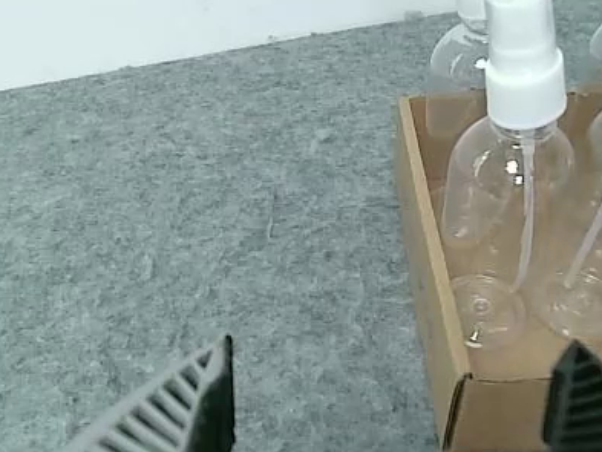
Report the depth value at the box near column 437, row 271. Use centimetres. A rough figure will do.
28cm
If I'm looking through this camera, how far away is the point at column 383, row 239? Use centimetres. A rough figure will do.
38cm
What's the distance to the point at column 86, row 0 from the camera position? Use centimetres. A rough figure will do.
53cm
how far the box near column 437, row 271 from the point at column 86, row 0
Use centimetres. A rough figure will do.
38cm
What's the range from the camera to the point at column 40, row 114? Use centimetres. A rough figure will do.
50cm
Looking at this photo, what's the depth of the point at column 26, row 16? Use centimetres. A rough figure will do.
53cm
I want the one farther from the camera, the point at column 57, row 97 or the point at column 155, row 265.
the point at column 57, row 97
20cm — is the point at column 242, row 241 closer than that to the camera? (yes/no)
no
